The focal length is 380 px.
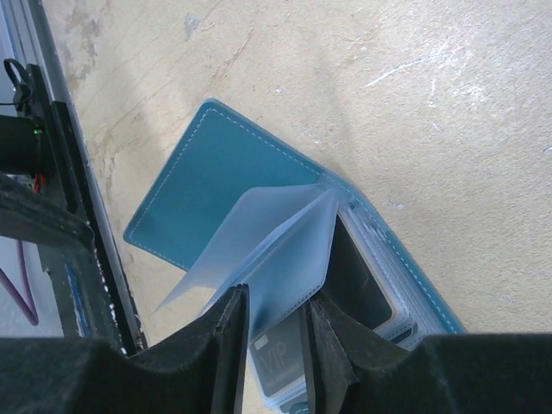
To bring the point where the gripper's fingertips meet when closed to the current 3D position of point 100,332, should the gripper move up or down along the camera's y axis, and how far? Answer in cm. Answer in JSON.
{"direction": "down", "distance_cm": 8.1}

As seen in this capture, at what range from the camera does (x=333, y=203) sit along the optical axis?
0.152m

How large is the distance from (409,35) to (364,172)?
2.39 inches

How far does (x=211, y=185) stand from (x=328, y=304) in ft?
0.252

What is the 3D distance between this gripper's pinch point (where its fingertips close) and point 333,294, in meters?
0.026

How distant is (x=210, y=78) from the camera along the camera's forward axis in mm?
243

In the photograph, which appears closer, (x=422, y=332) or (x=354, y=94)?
(x=422, y=332)

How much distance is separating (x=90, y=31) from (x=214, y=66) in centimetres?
19.7

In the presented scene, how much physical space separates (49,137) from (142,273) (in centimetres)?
20.4

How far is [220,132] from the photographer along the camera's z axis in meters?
0.153

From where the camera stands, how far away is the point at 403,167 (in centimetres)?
16.1

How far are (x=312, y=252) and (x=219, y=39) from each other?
6.54 inches

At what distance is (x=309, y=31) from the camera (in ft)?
0.631

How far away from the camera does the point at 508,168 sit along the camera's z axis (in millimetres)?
136

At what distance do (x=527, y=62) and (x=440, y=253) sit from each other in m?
0.076

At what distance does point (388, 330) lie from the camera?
0.459 feet

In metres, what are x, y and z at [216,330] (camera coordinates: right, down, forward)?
(-0.015, 0.030, 0.091)

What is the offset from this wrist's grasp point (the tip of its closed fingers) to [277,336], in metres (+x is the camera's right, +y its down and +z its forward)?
(0.002, 0.019, 0.016)

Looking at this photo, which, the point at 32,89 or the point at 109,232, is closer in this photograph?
the point at 109,232

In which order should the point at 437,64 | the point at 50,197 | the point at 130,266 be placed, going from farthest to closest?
the point at 50,197 → the point at 130,266 → the point at 437,64

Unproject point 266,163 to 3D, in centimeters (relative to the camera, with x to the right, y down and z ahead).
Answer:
(-0.4, -1.9, 16.0)

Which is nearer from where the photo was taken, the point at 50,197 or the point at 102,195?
the point at 102,195

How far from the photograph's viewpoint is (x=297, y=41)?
0.197 meters

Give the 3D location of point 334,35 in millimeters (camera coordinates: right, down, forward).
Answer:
(28, -84, 183)

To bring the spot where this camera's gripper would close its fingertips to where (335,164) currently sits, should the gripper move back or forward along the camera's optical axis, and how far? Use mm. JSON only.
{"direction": "forward", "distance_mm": 38}

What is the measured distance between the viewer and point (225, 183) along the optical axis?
0.162 meters

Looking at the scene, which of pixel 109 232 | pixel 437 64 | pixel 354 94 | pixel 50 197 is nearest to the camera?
pixel 437 64
